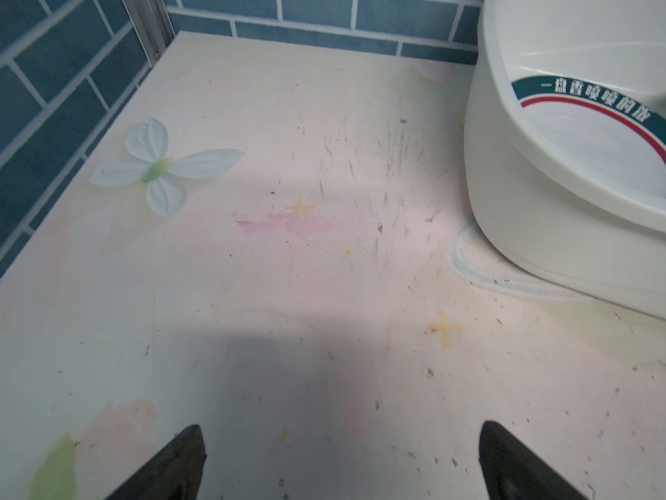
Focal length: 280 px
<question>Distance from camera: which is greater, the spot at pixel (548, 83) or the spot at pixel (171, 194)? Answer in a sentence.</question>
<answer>I think the spot at pixel (548, 83).</answer>
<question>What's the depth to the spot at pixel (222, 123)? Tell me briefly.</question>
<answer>28.8 centimeters, roughly.</answer>
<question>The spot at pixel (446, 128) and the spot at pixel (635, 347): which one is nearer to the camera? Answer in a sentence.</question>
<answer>I'd say the spot at pixel (635, 347).</answer>
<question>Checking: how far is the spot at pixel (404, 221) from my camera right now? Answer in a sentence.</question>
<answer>It's 22.7 centimeters away.</answer>
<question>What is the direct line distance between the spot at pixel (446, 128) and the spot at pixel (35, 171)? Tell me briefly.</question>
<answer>Best guess: 39.7 centimeters.</answer>
